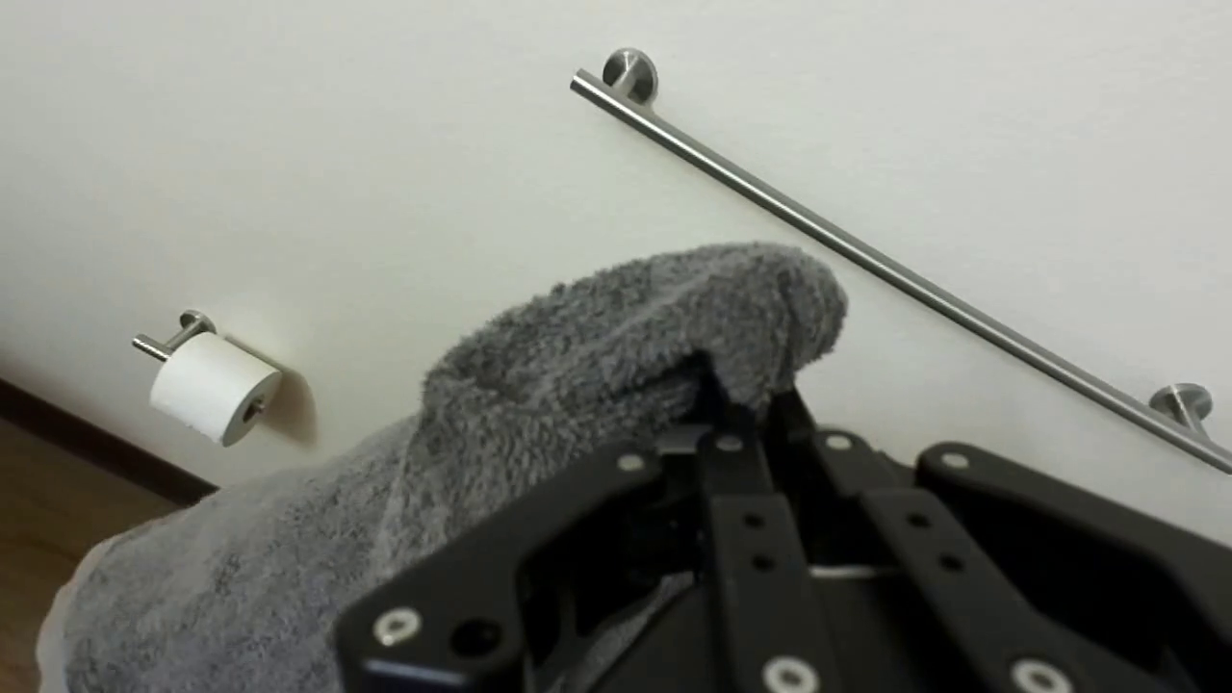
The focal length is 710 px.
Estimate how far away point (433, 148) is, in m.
0.720
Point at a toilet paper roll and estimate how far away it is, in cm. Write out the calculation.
Location: (207, 390)
Endpoints: (191, 427), (237, 348)
Apparent size = sqrt((237 - 191)**2 + (427 - 348)**2) = 91 px
Physical size ~ 11.5 cm
Depth = focal length * physical size / apparent size = 710 * 11.5 / 91 = 89.7 cm
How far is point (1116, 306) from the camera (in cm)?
63.1
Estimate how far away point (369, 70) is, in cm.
68.8
